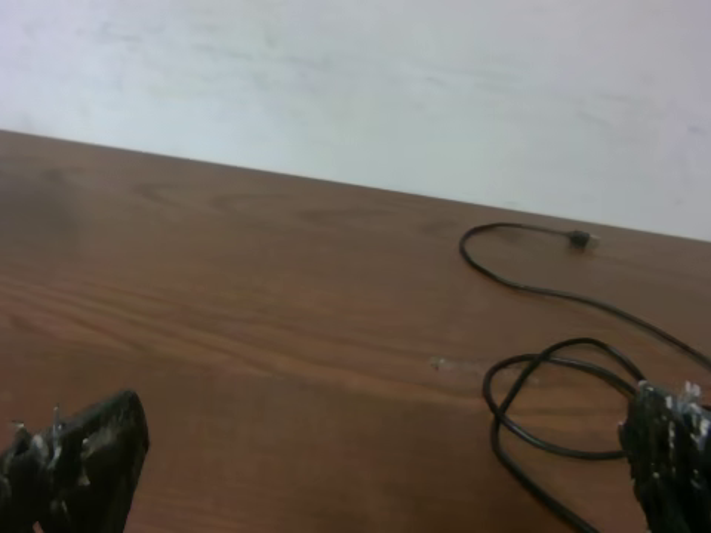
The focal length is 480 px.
the pale wall at (379,74) further than 1 m from cam
Write 1 for yes and 0 for no.
0
I want to know how far the spot at pixel (345,299) is from the camera. [meters] Reply in plain English.
The z-distance from the camera to the spot at pixel (345,299) is 0.415 m.
Can you tell if the spot at pixel (243,397) is more than 0.5 m away from the camera? Write 1 for yes and 0 for no.
0
